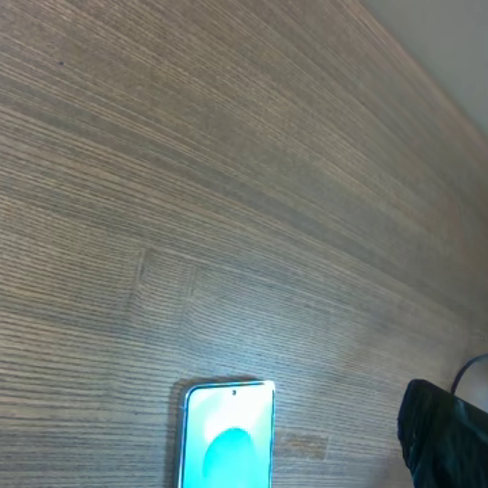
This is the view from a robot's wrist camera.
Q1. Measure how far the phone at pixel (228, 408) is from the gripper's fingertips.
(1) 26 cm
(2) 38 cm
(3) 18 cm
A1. (3) 18 cm

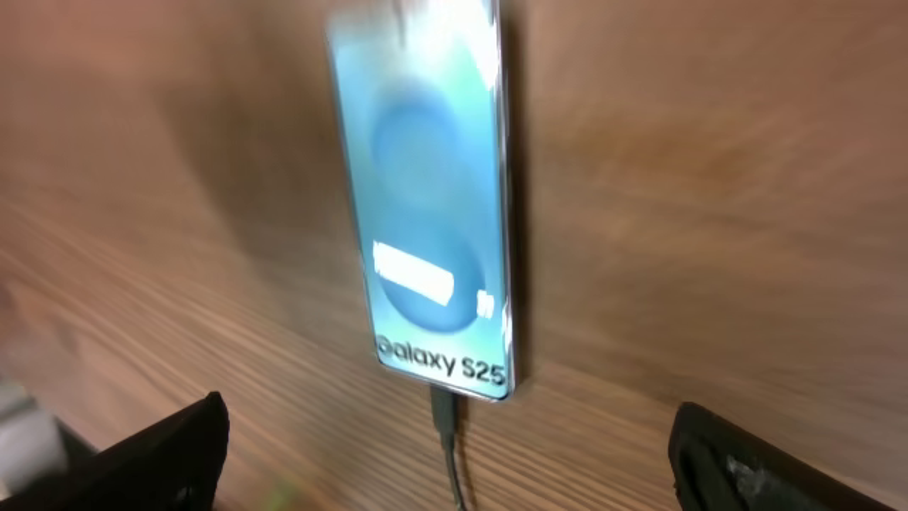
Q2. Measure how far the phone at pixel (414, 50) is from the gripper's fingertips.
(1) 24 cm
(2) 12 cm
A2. (2) 12 cm

